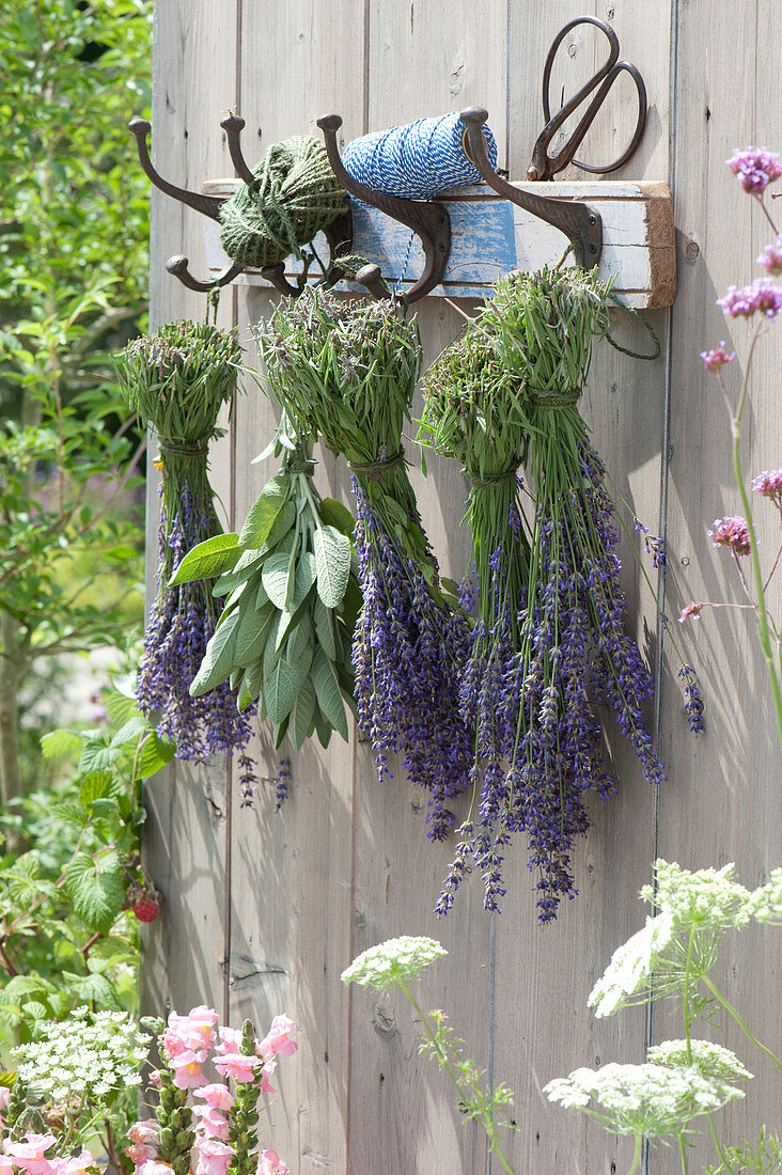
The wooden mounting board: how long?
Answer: 287 mm.
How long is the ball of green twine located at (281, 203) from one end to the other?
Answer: 95 mm.
